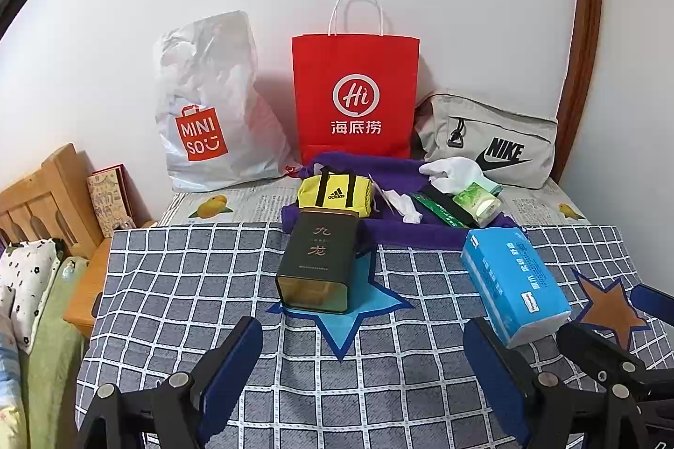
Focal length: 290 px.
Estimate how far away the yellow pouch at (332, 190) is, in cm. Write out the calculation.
Real size: about 11.2 cm
Edges: (300, 185), (372, 197)
Size in the image = sqrt((372 - 300)^2 + (197 - 185)^2) = 73 px
Depth = focal length * real size / size in the image = 290 * 11.2 / 73 = 44.5 cm
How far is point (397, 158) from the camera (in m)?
0.551
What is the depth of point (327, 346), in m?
0.298
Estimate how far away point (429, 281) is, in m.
0.373
